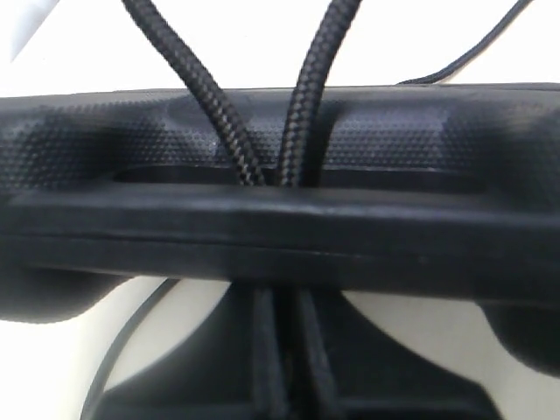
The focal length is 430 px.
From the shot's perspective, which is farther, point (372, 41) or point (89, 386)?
point (372, 41)

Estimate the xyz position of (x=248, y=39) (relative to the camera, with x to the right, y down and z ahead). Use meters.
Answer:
(-0.025, -0.131, 0.376)

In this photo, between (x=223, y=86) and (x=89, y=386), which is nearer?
(x=89, y=386)

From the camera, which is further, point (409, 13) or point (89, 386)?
point (409, 13)

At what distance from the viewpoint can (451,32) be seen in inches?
13.18

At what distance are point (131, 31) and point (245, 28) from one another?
0.11 m

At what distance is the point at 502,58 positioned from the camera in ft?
1.04

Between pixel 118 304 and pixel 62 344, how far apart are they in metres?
0.04

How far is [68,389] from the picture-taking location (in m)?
0.28

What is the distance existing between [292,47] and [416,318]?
233mm

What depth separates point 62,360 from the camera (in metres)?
0.28

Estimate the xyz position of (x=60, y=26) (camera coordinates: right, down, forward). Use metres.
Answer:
(-0.216, -0.163, 0.432)

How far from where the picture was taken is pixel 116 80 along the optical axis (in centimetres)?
38.7

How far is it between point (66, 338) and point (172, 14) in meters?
0.29

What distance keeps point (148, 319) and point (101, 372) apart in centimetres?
4.1

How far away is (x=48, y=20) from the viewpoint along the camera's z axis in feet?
1.44

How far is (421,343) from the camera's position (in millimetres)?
244

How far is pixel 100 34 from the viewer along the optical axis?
41.6 centimetres

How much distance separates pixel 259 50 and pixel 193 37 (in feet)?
0.22

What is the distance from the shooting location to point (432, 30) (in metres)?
0.34

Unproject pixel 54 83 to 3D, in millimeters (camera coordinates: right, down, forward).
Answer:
(-205, -98, 400)
